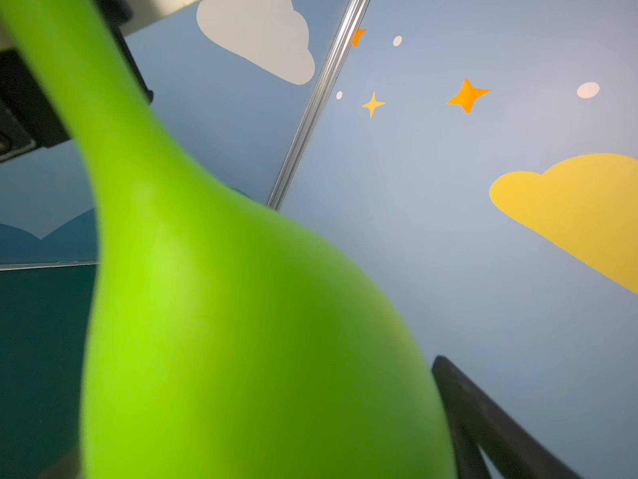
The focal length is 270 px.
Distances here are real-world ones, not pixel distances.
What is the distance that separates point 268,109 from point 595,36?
0.594m

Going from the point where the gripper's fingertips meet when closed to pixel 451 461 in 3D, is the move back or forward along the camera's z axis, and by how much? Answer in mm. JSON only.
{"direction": "back", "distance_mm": 19}

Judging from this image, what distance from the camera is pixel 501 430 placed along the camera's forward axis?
0.234 feet

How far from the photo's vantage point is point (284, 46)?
60.7cm

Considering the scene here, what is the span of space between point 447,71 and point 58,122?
1.967 feet

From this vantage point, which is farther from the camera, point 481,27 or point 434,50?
point 434,50

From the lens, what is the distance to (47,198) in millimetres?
510

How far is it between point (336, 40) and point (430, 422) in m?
0.790

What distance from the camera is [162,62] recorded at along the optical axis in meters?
0.488

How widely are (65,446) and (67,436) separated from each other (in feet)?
0.037

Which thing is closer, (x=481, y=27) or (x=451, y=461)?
(x=451, y=461)

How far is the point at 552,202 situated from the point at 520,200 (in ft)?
0.126

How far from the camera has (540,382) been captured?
0.447 m

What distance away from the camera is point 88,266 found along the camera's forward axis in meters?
0.572

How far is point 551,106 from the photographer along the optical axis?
41.4 cm

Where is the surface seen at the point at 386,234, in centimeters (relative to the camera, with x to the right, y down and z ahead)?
(14.7, -1.4, 60.9)

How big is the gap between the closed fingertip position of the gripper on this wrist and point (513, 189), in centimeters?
49.1

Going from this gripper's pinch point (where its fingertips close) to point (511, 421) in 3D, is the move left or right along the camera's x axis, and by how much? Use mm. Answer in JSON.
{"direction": "right", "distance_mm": 56}

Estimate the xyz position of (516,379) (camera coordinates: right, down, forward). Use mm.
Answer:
(309, 205, 467)

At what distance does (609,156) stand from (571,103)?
0.085m

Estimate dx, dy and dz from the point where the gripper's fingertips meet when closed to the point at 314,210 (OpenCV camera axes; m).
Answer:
(-0.009, -0.124, 0.668)

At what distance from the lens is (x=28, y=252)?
540 millimetres

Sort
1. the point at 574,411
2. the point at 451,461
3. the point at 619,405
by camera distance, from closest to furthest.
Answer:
the point at 451,461
the point at 619,405
the point at 574,411

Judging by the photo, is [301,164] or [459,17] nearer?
[459,17]

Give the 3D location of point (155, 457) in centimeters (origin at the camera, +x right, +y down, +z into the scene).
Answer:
(-3.2, 3.9, 5.3)

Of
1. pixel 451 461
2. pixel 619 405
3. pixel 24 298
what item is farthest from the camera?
pixel 24 298

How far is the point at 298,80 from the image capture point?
0.677 meters
